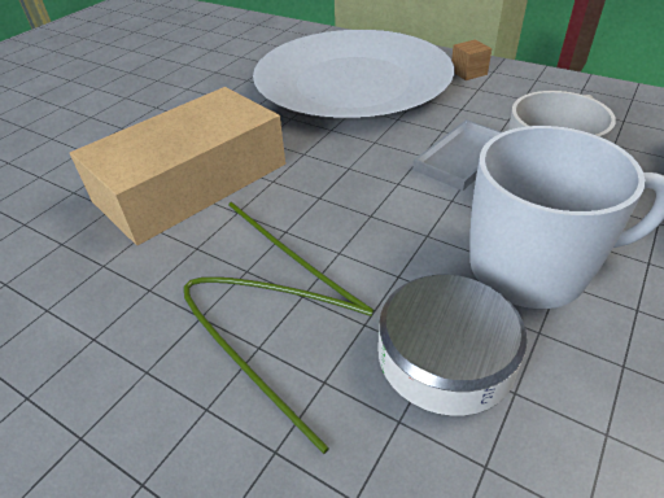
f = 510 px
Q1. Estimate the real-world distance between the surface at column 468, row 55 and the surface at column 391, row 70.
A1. 9 centimeters

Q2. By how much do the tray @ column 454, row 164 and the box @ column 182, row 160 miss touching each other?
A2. 12 centimeters

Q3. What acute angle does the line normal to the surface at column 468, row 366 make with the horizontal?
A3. 90 degrees

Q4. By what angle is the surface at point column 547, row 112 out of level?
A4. 87 degrees

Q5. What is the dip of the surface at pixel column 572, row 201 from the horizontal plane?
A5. 85 degrees

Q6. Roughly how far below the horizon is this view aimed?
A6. 44 degrees

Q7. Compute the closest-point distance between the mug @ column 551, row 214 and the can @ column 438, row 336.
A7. 2 centimeters

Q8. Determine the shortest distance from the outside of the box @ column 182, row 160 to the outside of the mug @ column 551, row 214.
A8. 19 centimeters

